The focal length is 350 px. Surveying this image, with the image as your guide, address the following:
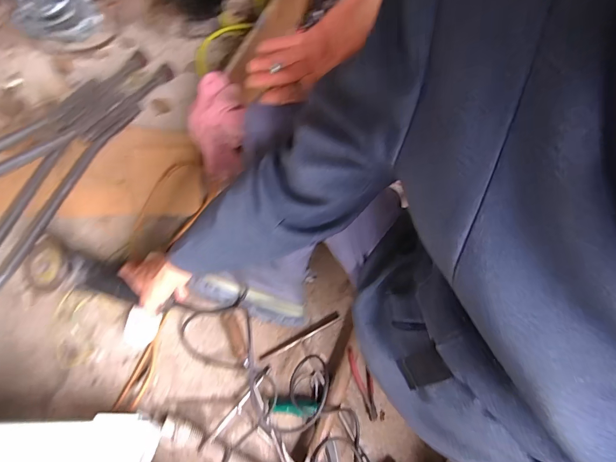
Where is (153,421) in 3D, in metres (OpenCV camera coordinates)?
(-0.288, 0.353, 0.618)

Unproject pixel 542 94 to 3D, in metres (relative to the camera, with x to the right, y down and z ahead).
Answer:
(0.091, -0.054, 0.148)

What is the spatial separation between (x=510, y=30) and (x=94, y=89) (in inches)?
26.90

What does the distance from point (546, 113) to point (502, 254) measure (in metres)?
0.073

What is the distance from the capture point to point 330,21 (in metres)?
0.367

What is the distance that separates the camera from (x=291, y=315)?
0.614m

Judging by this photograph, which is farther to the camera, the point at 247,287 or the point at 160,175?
the point at 160,175

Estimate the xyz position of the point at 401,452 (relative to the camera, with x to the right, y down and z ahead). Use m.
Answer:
(0.171, 0.413, 0.673)

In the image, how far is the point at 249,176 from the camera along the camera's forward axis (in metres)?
0.386

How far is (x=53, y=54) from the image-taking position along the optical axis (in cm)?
72.9

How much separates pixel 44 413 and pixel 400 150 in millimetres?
793

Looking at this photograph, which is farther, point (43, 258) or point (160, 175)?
point (160, 175)

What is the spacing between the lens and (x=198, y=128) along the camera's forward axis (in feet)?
1.743

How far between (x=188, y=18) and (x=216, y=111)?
42.5cm

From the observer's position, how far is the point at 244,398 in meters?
0.650

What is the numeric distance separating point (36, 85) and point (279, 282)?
696mm

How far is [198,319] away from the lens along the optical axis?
673mm

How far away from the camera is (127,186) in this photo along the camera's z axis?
0.690 metres

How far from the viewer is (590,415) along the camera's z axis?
21.3cm

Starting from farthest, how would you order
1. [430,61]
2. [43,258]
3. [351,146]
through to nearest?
[43,258], [351,146], [430,61]

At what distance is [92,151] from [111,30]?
0.401 meters

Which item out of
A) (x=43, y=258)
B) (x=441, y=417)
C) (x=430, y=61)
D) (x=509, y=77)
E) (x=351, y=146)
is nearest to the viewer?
(x=509, y=77)

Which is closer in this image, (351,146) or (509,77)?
(509,77)
